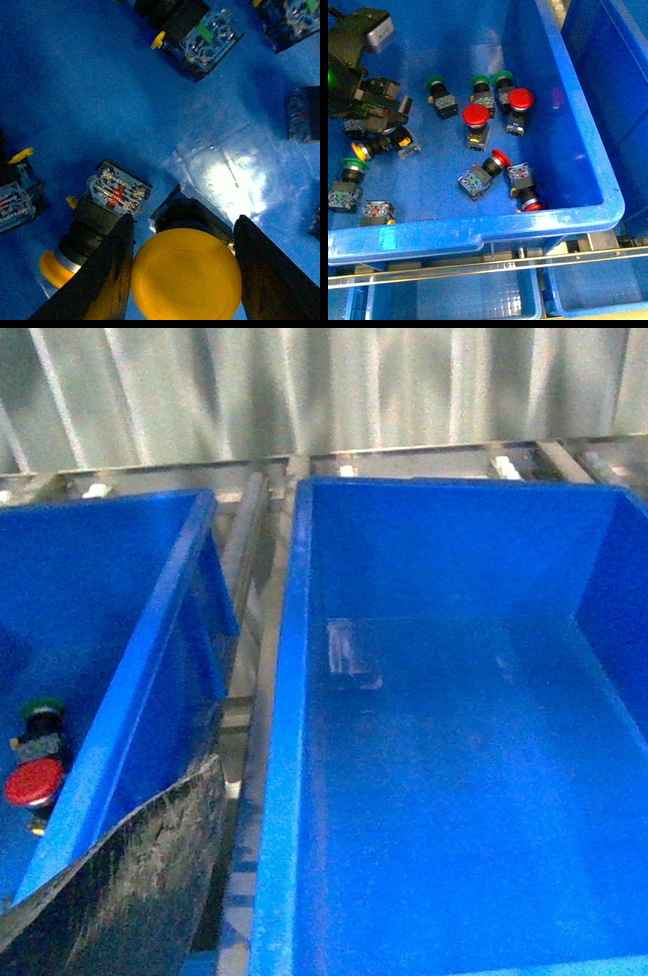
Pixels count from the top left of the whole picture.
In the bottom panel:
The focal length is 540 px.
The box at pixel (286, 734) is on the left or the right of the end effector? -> left
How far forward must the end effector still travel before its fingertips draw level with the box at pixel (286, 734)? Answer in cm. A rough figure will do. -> 15
